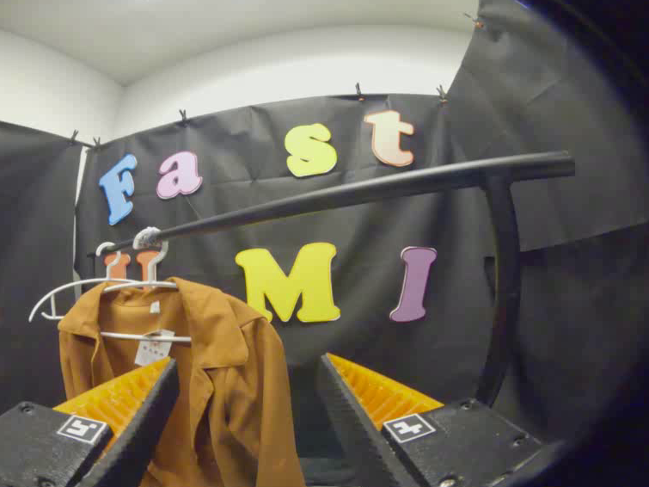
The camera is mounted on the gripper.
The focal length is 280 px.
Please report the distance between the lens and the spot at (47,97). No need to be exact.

about 100 centimetres

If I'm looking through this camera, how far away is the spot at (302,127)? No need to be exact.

about 109 centimetres

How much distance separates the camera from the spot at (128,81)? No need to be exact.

about 171 centimetres

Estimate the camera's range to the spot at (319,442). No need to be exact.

about 85 centimetres

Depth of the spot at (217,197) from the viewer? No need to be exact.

about 101 centimetres

